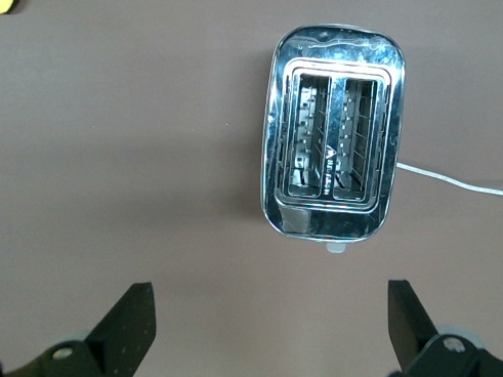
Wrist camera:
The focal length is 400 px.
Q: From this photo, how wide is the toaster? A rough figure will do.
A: 15 centimetres
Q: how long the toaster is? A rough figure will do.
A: 25 centimetres
